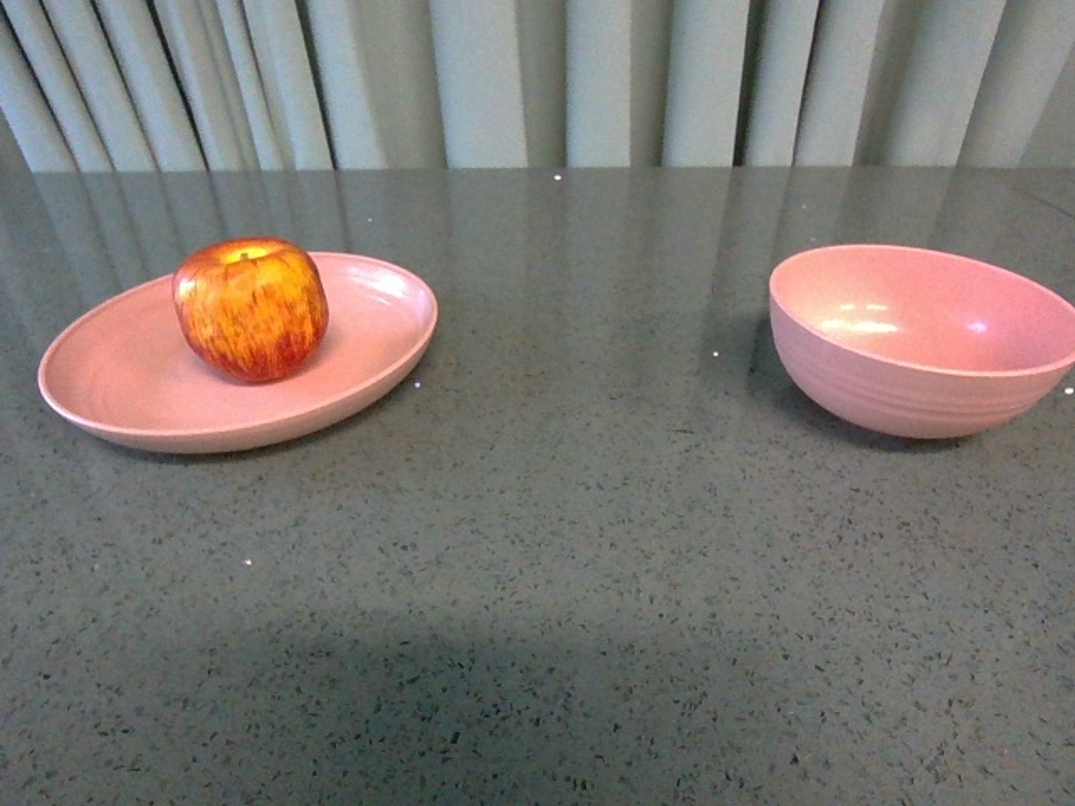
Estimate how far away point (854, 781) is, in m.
0.184
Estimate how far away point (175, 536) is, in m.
0.262
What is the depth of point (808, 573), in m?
0.245
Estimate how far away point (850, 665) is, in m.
0.213
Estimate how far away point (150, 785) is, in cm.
18.4
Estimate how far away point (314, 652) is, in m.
0.218
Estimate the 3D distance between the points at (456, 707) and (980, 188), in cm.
71.0
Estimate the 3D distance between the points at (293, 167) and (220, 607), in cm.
59.1
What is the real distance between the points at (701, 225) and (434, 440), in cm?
35.6
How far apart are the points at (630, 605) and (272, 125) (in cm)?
65.5
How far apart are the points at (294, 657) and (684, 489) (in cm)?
16.6
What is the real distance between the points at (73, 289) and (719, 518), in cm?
45.8
